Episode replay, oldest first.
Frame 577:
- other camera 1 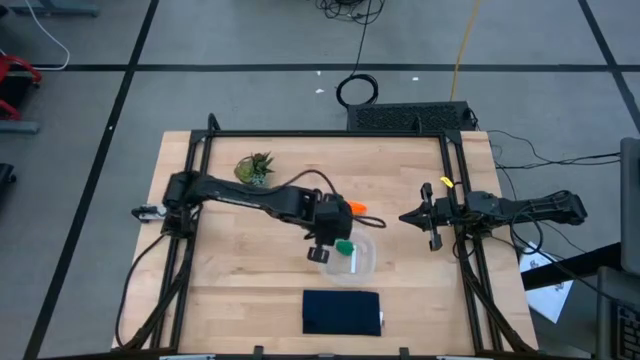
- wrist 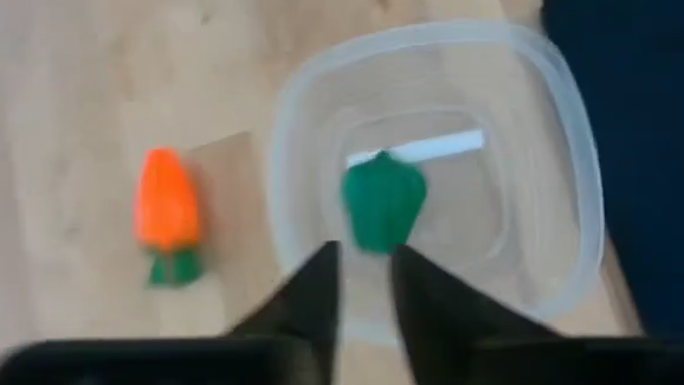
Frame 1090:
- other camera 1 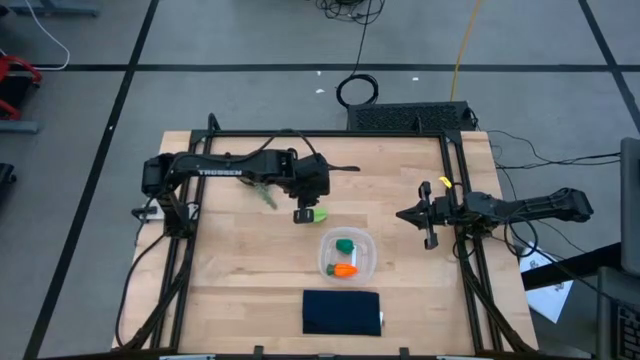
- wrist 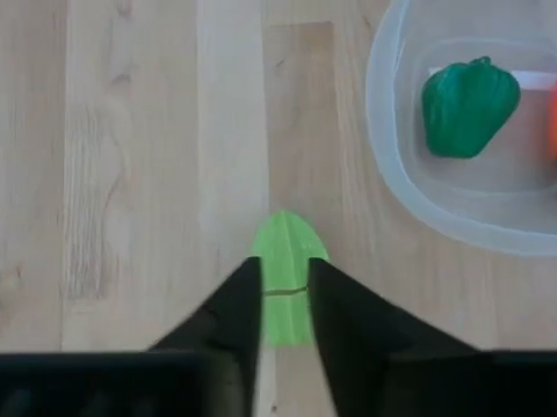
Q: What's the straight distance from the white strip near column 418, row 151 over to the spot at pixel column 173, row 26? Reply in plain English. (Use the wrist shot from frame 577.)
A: A straight line from the white strip near column 418, row 151 to the spot at pixel column 173, row 26 would be 203 millimeters long.
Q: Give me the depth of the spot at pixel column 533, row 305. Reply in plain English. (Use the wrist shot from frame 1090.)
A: The spot at pixel column 533, row 305 lies at roughly 244 millimeters from the camera.
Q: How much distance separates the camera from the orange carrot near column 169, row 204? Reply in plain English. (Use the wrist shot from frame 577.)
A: Relative to the camera, the orange carrot near column 169, row 204 sits at a depth of 233 millimeters.
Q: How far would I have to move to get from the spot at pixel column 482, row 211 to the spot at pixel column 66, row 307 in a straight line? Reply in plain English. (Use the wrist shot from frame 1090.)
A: The estimated distance from the spot at pixel column 66, row 307 to the spot at pixel column 482, row 211 is 279 millimeters.
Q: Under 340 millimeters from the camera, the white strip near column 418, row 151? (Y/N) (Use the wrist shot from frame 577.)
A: Y.
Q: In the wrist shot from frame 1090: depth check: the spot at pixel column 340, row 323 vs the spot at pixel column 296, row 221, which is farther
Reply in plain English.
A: Between the spot at pixel column 340, row 323 and the spot at pixel column 296, row 221, the greater distance from the camera belongs to the spot at pixel column 296, row 221.
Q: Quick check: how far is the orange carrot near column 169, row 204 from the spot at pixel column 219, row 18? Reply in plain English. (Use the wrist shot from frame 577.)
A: The straight-line distance between the orange carrot near column 169, row 204 and the spot at pixel column 219, row 18 is 143 millimeters.
